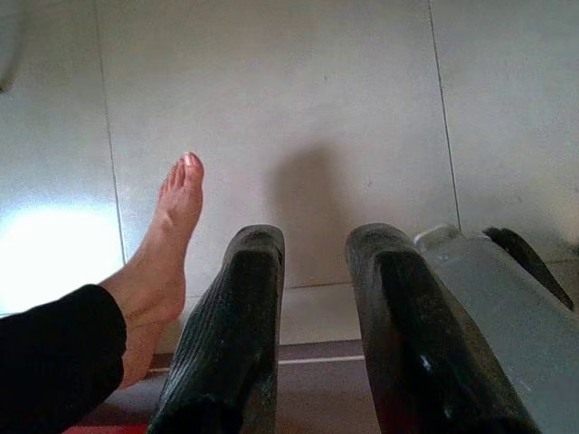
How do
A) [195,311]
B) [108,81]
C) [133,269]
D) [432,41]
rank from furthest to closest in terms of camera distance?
[108,81] → [432,41] → [133,269] → [195,311]

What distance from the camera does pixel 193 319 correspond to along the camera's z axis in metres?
0.063

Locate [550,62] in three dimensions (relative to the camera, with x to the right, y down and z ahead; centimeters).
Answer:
(36.5, -21.7, 51.4)

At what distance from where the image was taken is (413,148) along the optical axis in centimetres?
55.2

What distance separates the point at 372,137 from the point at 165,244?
1.112ft

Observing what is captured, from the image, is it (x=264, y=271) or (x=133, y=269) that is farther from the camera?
(x=133, y=269)

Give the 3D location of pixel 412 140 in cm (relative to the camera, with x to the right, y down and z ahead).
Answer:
(18.0, -11.4, 55.2)

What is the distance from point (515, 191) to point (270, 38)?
17.33 inches

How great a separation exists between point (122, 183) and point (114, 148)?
0.065m

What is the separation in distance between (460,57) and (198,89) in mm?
412

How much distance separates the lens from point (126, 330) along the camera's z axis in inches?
16.70

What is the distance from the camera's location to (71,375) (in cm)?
35.1

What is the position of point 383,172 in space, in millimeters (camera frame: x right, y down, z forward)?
(138, -67, 561)

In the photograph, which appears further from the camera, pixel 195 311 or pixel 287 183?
pixel 287 183

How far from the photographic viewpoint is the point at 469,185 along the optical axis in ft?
1.768

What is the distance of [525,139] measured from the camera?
52.3cm

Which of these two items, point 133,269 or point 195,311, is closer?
point 195,311

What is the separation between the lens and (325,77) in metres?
0.571

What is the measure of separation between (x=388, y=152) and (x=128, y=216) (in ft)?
1.504

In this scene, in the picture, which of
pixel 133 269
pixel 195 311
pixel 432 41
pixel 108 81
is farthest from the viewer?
pixel 108 81

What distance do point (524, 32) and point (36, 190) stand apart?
0.856 meters

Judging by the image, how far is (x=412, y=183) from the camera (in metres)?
0.553

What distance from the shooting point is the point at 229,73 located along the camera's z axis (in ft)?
1.966
